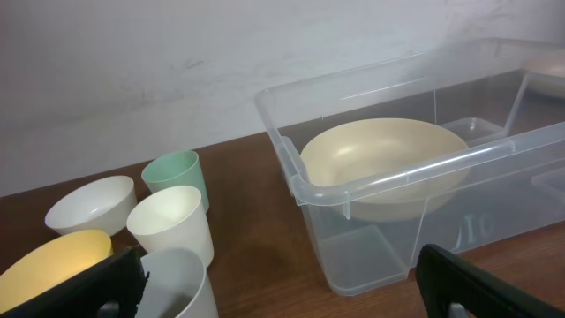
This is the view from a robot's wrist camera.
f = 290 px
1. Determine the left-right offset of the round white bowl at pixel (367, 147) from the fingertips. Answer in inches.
Close to 4.9in to the right.
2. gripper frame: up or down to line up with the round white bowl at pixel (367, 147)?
Move the gripper down.
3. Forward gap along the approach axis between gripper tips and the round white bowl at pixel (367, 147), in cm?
32.1cm.
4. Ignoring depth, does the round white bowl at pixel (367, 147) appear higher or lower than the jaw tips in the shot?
In the shot, the round white bowl at pixel (367, 147) appears higher than the jaw tips.
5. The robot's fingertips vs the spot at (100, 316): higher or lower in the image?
In the image, the robot's fingertips appear higher than the spot at (100, 316).
